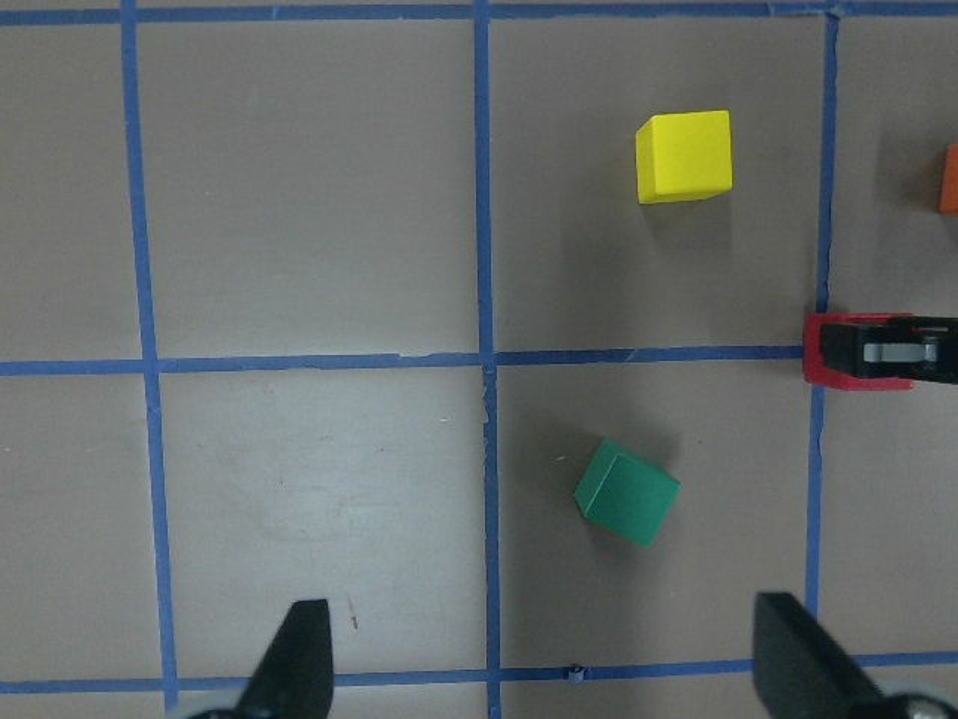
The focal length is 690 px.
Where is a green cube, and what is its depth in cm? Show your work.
Location: (626, 495)
Edge pixels: (586, 473), (665, 514)
Size in pixels = √((665 − 586)² + (514 − 473)²) = 89 px
Actual size ≈ 6.0 cm
Depth = focal length × actual size / size in pixels = 690 × 6.0 / 89 = 46.5 cm
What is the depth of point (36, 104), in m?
0.47
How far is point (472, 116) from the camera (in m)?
0.48
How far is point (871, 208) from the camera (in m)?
0.49
